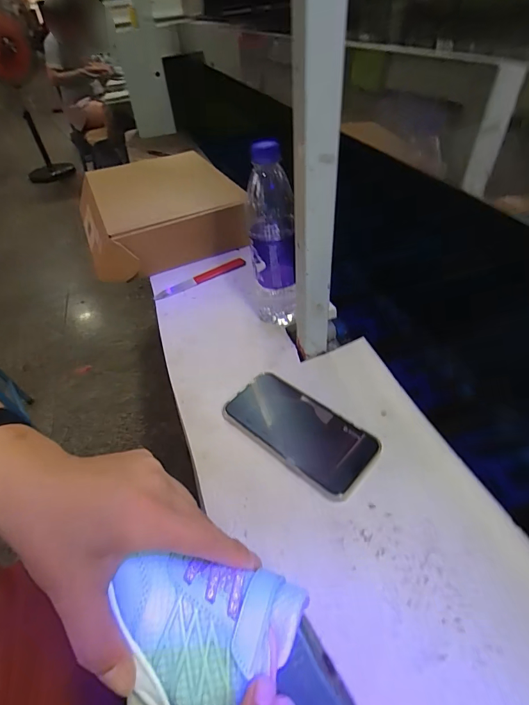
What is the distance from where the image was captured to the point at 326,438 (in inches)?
15.65

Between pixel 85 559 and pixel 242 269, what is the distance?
1.670 ft

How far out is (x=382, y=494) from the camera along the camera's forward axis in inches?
14.14

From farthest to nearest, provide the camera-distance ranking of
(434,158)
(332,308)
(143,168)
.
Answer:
(143,168) → (332,308) → (434,158)

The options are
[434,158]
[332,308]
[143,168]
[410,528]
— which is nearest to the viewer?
[410,528]

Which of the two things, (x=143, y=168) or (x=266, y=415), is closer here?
(x=266, y=415)

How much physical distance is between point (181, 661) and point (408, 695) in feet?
0.530

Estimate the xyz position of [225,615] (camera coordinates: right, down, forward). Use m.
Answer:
(-0.025, 0.158, 0.229)

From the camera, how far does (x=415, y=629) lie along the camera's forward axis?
0.289m

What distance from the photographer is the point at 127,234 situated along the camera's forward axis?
1.999 ft

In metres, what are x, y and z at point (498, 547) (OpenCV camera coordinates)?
(0.190, 0.159, 0.322)

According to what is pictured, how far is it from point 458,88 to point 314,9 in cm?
20.5

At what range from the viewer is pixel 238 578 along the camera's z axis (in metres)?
0.247

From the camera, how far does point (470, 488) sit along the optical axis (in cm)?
35.9

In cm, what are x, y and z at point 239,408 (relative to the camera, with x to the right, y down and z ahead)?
(-3.0, 6.4, 43.1)

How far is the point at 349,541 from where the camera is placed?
1.099 ft

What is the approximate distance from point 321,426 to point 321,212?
21.8 centimetres

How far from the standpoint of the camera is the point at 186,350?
52.3cm

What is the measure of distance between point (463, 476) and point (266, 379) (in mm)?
224

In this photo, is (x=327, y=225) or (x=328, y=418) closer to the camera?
(x=327, y=225)

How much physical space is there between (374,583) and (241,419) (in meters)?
0.195

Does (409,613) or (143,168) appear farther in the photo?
(143,168)

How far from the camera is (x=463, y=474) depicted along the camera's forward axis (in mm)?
370
